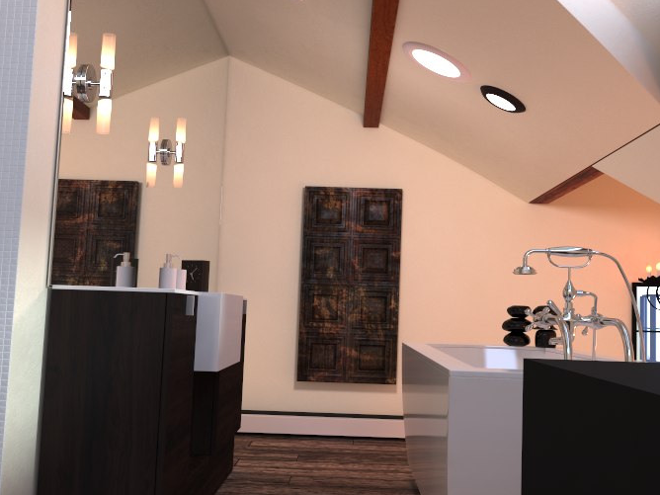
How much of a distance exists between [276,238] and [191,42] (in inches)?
64.4

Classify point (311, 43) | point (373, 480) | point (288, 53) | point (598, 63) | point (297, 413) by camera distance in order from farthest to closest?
point (297, 413)
point (288, 53)
point (311, 43)
point (373, 480)
point (598, 63)

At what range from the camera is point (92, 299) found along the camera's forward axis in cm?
258

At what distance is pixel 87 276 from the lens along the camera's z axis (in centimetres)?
293

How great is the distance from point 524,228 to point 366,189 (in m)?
1.08

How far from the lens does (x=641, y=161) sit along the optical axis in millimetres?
3728

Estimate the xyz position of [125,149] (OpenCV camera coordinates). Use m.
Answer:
(-0.78, -0.38, 3.36)

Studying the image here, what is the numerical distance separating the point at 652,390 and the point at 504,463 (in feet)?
6.70

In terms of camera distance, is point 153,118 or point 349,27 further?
point 349,27

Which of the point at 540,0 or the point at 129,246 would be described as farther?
the point at 129,246

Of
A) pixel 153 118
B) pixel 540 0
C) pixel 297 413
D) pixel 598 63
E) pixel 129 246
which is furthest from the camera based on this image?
pixel 297 413

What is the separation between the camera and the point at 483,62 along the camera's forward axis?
3791mm

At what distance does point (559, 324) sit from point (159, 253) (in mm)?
2187

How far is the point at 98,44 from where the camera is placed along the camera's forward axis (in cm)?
296

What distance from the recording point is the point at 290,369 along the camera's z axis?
18.9ft

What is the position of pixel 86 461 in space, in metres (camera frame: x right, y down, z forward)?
(-0.71, 0.62, 2.55)

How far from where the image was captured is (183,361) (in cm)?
277

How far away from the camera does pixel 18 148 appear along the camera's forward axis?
2376mm

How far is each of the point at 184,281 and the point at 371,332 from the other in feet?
6.79

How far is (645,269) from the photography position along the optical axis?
5.75m

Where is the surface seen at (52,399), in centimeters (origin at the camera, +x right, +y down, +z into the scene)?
(-81, 44, 256)

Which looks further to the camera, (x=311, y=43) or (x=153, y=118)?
(x=311, y=43)

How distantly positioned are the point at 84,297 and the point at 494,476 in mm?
1276
